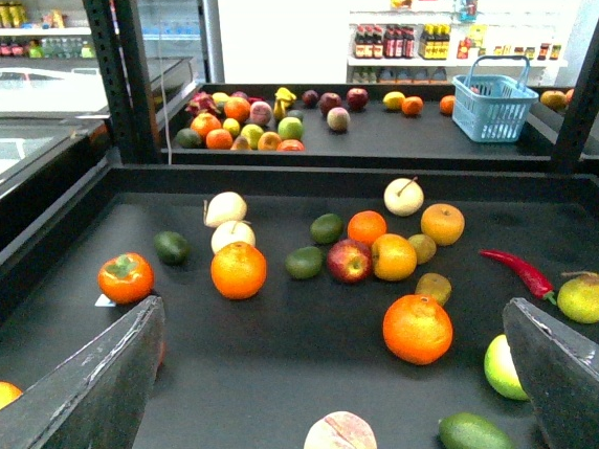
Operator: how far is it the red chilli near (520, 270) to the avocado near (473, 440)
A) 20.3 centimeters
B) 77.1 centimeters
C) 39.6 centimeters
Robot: C) 39.6 centimeters
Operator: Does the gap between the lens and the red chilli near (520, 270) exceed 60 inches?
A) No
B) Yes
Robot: A) No
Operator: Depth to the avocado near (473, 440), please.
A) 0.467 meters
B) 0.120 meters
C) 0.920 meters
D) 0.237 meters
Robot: A) 0.467 meters
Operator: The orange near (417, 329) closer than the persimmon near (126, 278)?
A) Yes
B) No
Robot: A) Yes
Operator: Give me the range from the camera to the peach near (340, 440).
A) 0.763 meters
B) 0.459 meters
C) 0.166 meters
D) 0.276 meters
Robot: B) 0.459 meters
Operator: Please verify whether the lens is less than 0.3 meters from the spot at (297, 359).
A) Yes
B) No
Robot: B) No
